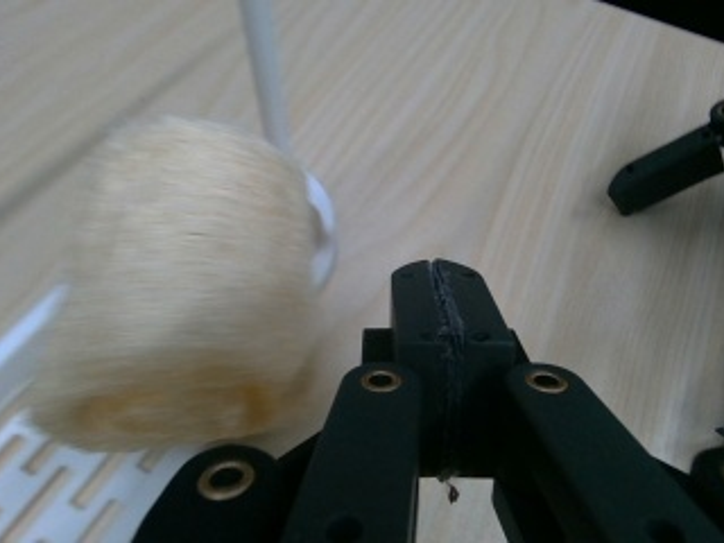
Is the spot at pixel (21, 132) farther from the camera than the spot at pixel (539, 53), or is it the other way around?
Answer: spot at pixel (539, 53)
How far away does the spot at pixel (720, 419) sit from the point where this was shot, in centimetres?
Answer: 15.9
What's the z-distance of the spot at pixel (675, 302) from the camera, in centimetres?
Answer: 18.2
Compute the depth of the spot at pixel (69, 433) in camera coordinates. Measure in centimetres.
Answer: 12.3
At what distance from the camera does the spot at pixel (442, 367) appear, in centimetres?
Answer: 7.7
Give me the depth of the spot at pixel (283, 26). Measure in centimetres.
Answer: 26.6
